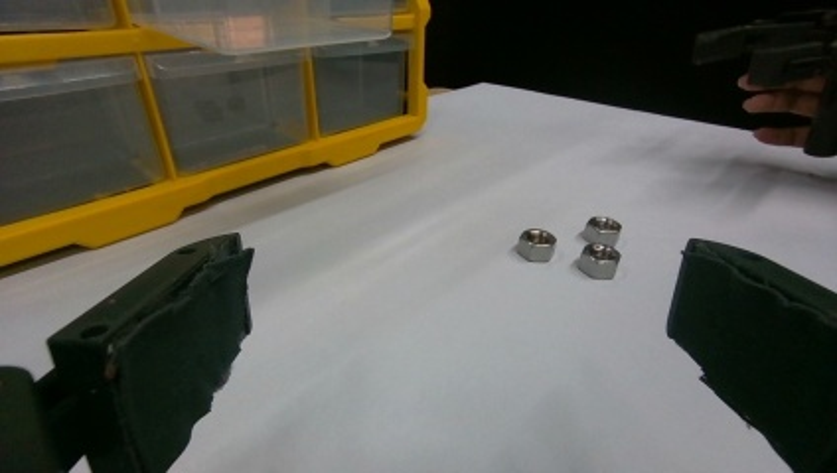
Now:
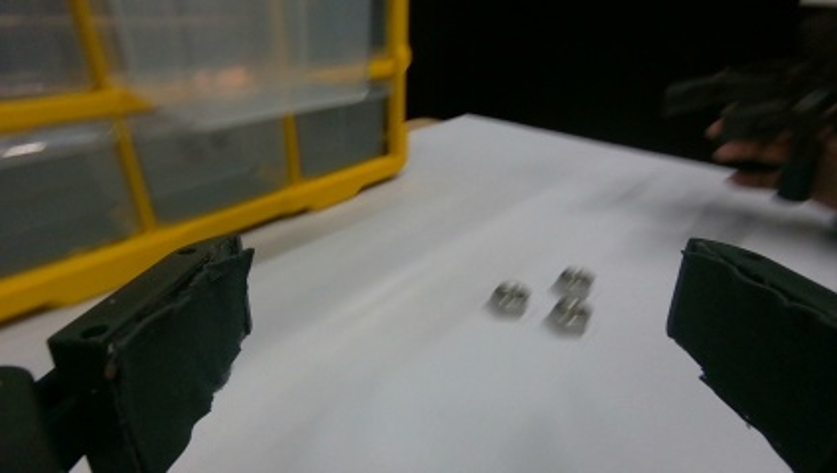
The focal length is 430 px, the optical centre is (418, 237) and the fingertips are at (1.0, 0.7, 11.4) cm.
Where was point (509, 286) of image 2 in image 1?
[533, 234]
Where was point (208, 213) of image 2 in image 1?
[228, 164]
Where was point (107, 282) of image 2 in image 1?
[132, 228]
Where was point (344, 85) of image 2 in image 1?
[366, 29]
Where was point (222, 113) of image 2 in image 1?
[244, 50]
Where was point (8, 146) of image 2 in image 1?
[26, 79]
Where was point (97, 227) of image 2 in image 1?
[119, 173]
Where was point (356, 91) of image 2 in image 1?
[379, 33]
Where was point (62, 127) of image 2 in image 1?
[83, 63]
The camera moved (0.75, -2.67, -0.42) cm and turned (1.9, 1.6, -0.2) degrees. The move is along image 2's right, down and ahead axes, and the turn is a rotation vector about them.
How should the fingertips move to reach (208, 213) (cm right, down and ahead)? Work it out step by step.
In image 1: (228, 164)
Lens distortion: small
Corrected for the turn = (228, 164) rotated by (-1.9, -1.6, 0.2) degrees = (215, 177)
Disparity in y = 177 - 213 = -36 px
Pixels from centre = 177 - 237 = -60 px
Depth = (focal length · move down - pixels from centre · move ahead) / disparity = (430 · (-2.67) - (-60) · (-0.42)) / (-36) = (-1148.1 - 25.2) / (-36) = -1173.3 / (-36) = 32.6 cm
Right of the camera ≈ -16.1 cm
Down from the camera ≈ -1.8 cm
From the fingertips = (right, down, depth) - fingertips = (-16.1, -1.8, 32.6) - (1.0, 0.7, 11.4) = (-17.1, -2.5, 21.2) cm
Would the fingertips close on that exact spot? no
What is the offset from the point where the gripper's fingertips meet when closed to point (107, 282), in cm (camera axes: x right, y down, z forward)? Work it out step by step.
In image 1: (132, 228)
Lens distortion: small
Corrected for the turn = (132, 228) rotated by (-1.9, -1.6, 0.2) degrees = (114, 241)
Disparity in y = 241 - 282 = -41 px
Pixels from centre = 241 - 237 = 4 px
Depth = (focal length · move down - pixels from centre · move ahead) / disparity = (430 · (-2.67) - 4 · (-0.42)) / (-41) = (-1148.1 - (-1.68)) / (-41) = -1146.42 / (-41) = 28.0 cm
Right of the camera ≈ -20.5 cm
Down from the camera ≈ 3.0 cm
From the fingertips = (right, down, depth) - fingertips = (-20.5, 3.0, 28.0) - (1.0, 0.7, 11.4) = (-21.5, 2.3, 16.6) cm
Would the fingertips close on that exact spot? no
